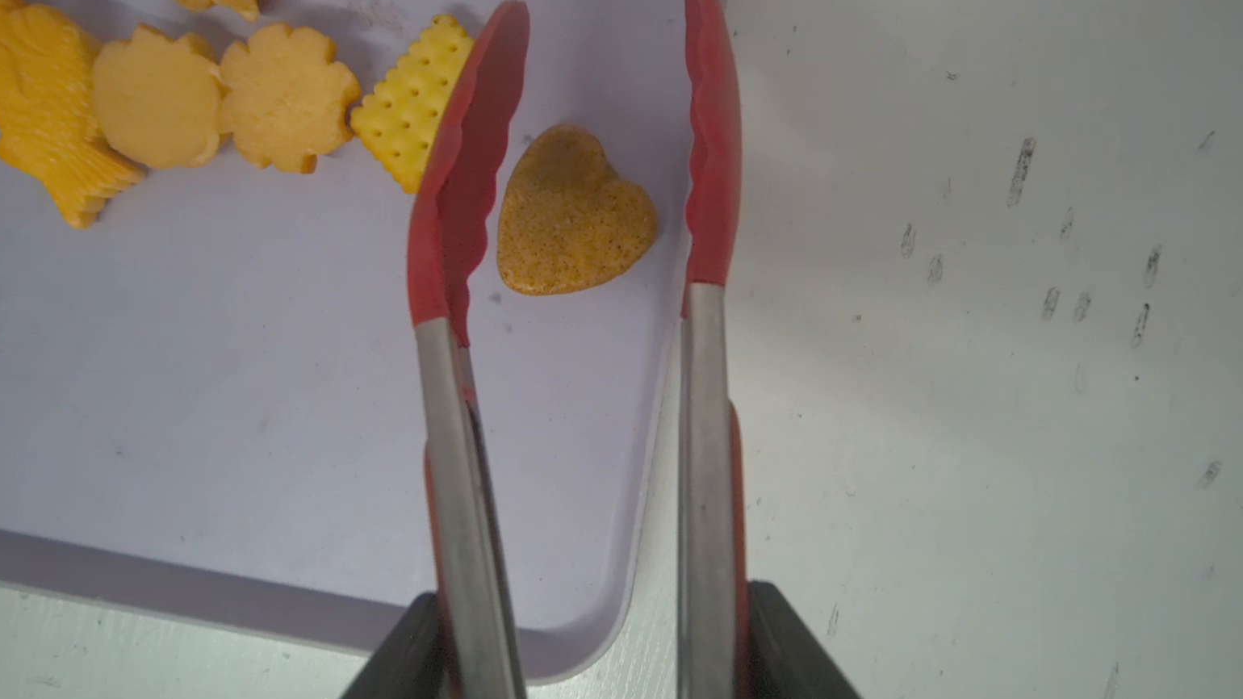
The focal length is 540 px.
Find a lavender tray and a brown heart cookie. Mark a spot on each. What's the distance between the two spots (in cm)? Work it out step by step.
Lavender tray: at (165, 393), depth: about 18.9 cm
Brown heart cookie: at (574, 218), depth: about 17.0 cm
Offset in the image plane: about 15.2 cm
Depth offset = 18.9 - 17.0 = 1.9 cm
Straight-line distance = sqrt(offset in the image plane^2 + depth offset^2) = sqrt(15.2^2 + 1.9^2) = 15.3 cm
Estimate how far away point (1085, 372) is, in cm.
17.9
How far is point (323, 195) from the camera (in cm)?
18.3
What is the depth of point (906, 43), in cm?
17.6
